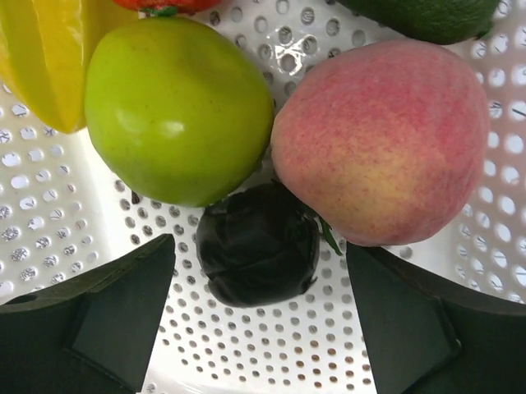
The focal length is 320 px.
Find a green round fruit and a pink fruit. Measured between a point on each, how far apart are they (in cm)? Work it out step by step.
Green round fruit: pixel (179, 108), depth ~ 10.2 cm
Pink fruit: pixel (380, 133), depth ~ 9.0 cm
Difference in the image plane ~ 6.0 cm
Depth difference = 10.2 - 9.0 = 1.2 cm
Distance = sqrt(difference in the image plane**2 + depth difference**2) = sqrt(6.0**2 + 1.2**2) = 6.1 cm
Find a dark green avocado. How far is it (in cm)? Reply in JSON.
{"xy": [442, 22], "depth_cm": 10.1}
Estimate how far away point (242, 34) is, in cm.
14.9
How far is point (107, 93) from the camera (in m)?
0.11
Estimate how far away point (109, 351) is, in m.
0.09
